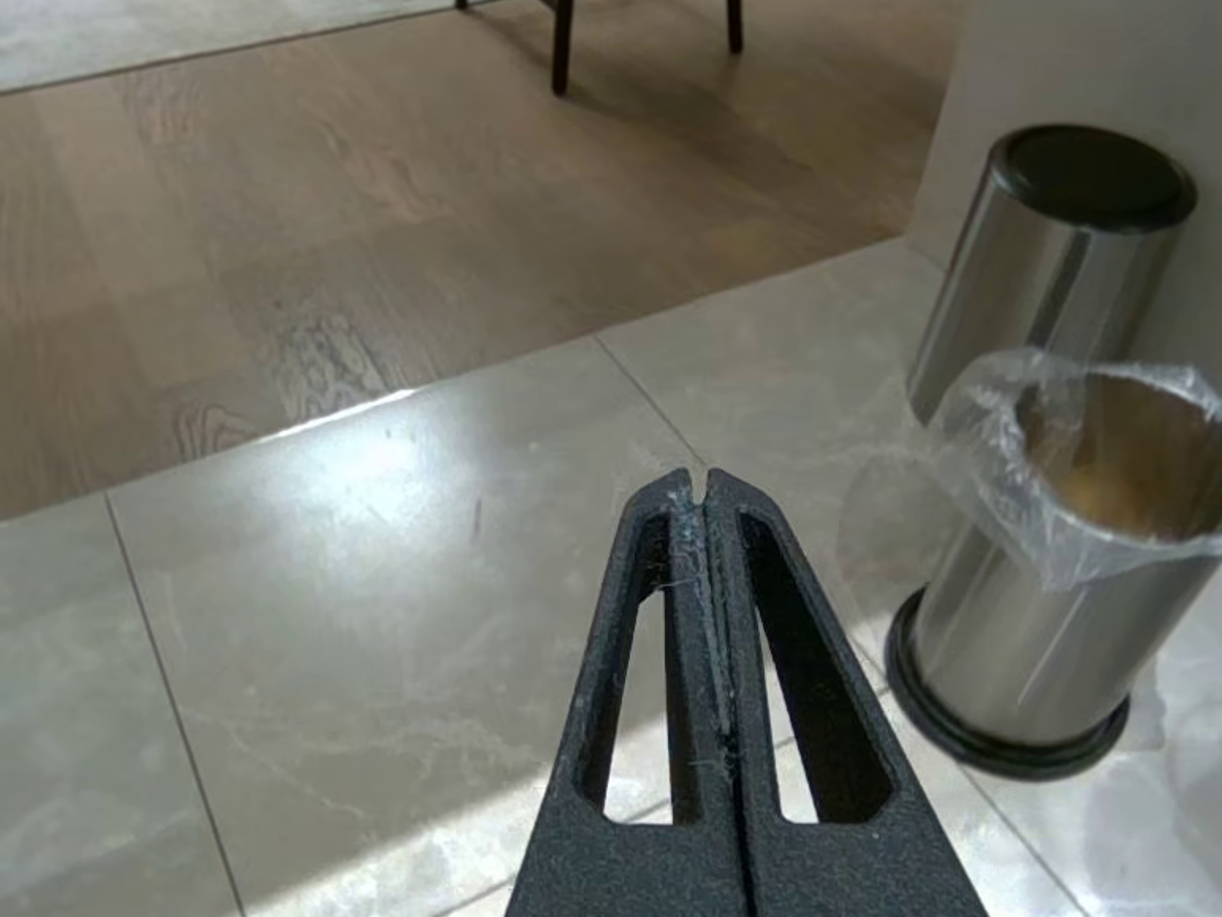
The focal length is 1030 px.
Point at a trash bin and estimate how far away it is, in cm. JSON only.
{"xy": [1085, 200], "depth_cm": 95.3}
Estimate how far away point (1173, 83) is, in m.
1.01
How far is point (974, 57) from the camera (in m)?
1.23
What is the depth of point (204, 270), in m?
1.37
